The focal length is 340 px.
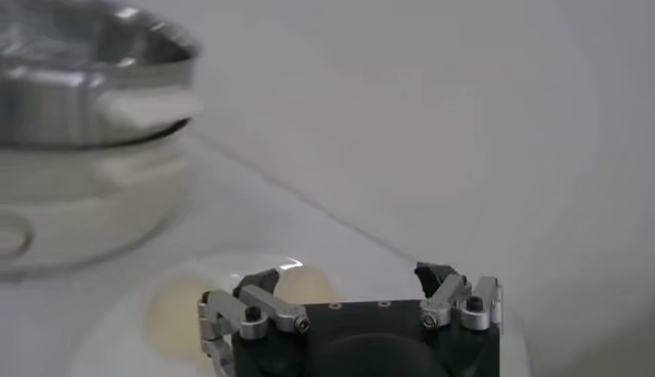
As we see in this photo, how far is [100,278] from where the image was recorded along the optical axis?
0.35m

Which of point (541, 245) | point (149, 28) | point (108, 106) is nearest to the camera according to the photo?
point (108, 106)

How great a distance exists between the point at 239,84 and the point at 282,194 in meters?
0.20

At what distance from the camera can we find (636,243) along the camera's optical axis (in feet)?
1.31

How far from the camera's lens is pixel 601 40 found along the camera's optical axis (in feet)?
1.15

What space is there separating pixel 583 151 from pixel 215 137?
22.62 inches

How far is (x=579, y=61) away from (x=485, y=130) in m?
0.12

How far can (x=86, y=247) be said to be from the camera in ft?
1.09

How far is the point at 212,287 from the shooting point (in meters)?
0.38

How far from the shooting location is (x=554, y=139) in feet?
1.31

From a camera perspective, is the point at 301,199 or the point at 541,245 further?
the point at 301,199

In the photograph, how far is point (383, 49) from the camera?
45.6 centimetres

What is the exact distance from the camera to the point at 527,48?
1.248 ft

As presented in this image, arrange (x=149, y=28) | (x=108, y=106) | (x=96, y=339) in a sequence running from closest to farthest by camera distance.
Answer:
(x=108, y=106), (x=96, y=339), (x=149, y=28)

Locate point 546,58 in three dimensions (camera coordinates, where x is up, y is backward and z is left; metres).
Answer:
(0.149, -0.375, -0.240)

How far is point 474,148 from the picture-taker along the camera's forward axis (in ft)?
1.46

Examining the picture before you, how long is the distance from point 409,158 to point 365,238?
16.0cm

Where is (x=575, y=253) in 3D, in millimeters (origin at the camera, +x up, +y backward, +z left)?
(-79, -434, -316)

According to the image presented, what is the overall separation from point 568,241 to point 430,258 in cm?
18.5

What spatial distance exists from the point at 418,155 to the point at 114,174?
0.37 m

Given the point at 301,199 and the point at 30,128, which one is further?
the point at 301,199

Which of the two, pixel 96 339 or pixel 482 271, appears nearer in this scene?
pixel 96 339

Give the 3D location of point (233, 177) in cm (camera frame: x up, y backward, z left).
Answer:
(2.5, -57.1, 16.4)
